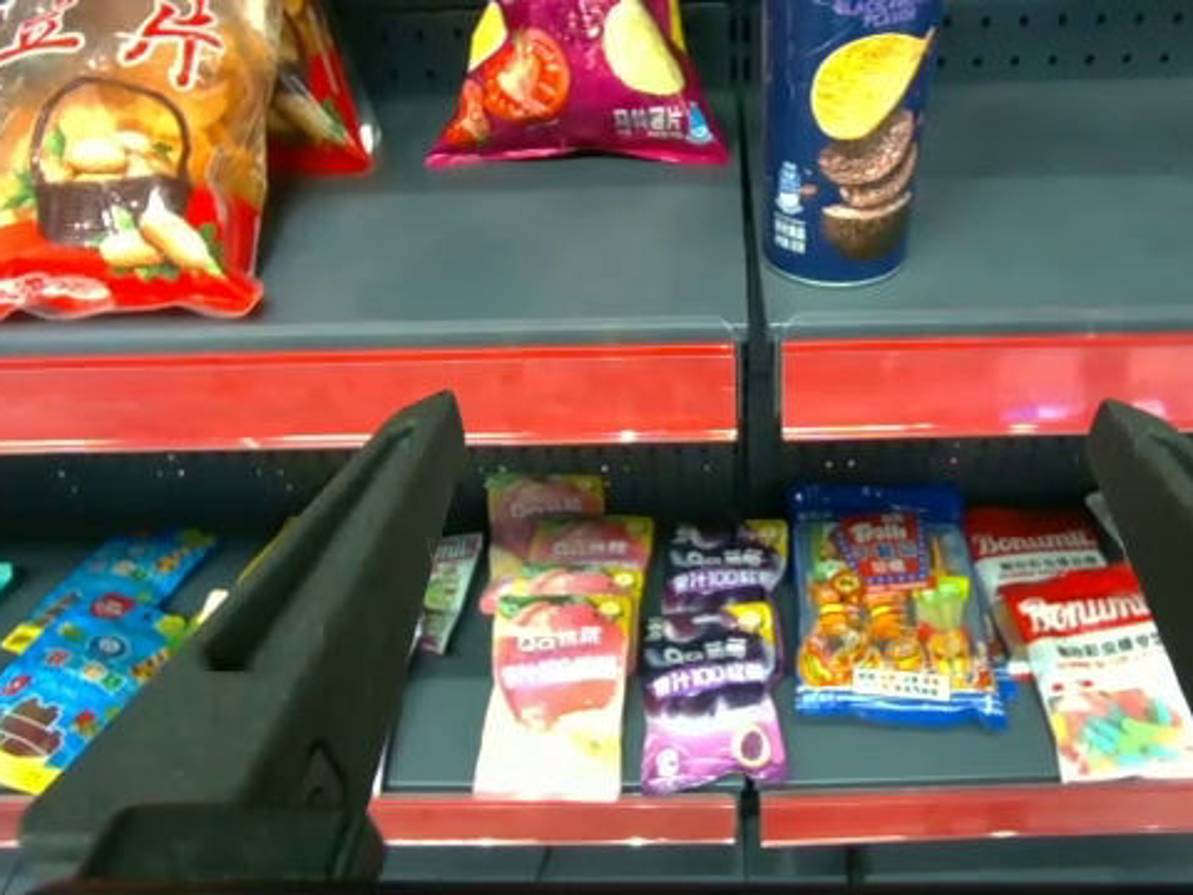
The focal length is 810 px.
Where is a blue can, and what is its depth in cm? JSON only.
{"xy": [846, 45], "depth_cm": 28.6}
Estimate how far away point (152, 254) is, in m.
0.339
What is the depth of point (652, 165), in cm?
45.3
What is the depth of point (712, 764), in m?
0.609
